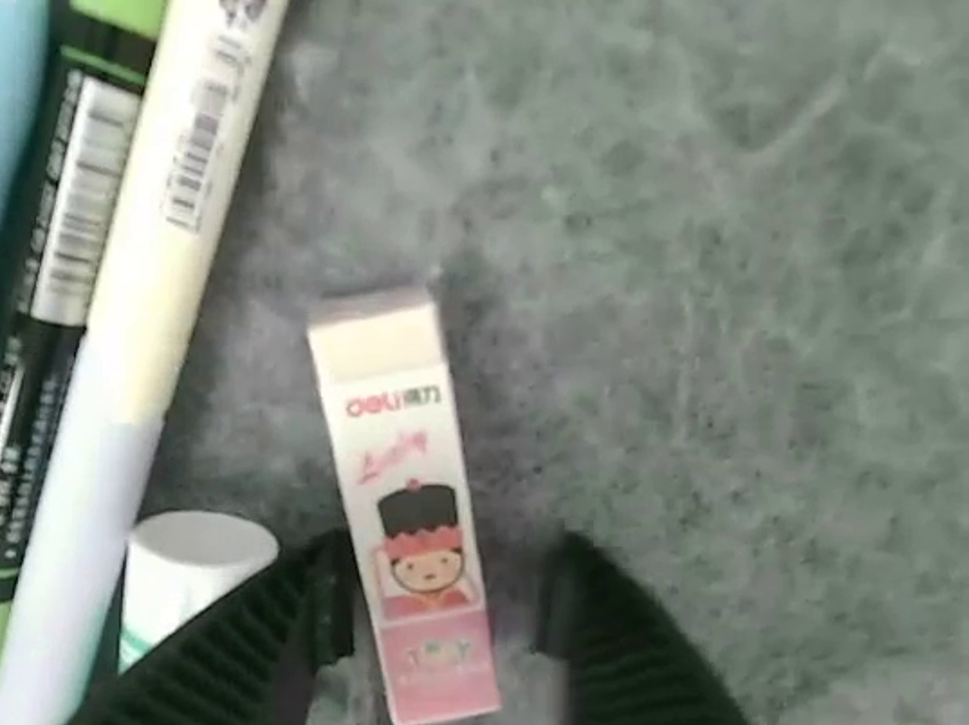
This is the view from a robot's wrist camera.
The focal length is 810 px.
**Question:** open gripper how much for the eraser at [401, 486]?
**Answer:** 17 mm

